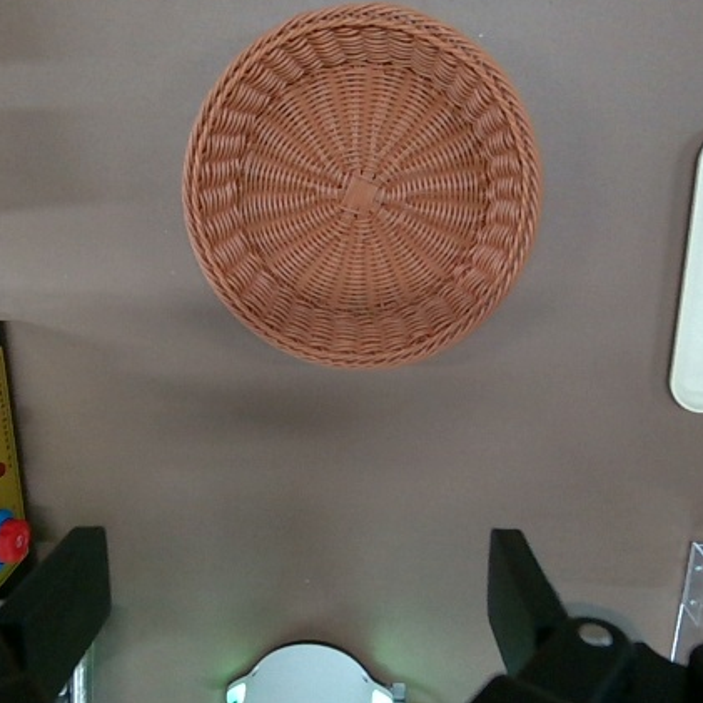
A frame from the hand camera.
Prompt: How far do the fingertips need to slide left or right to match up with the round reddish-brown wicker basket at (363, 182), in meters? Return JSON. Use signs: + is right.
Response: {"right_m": 0.024}

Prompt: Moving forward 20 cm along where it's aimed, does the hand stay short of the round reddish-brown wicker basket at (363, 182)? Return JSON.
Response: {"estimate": true}

